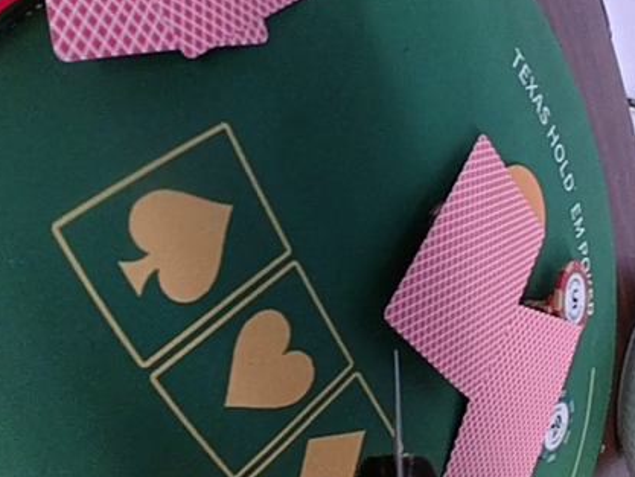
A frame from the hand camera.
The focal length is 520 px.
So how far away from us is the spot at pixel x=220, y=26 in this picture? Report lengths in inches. Approx. 4.9 inches
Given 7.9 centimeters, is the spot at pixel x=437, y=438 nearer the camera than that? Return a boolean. False
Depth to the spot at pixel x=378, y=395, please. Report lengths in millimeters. Approx. 175 millimeters
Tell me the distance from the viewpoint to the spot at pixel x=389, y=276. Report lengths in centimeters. Approx. 17.7 centimeters
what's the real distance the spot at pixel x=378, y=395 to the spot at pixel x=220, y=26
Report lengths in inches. Approx. 5.1 inches
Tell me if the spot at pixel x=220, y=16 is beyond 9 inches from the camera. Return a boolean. False
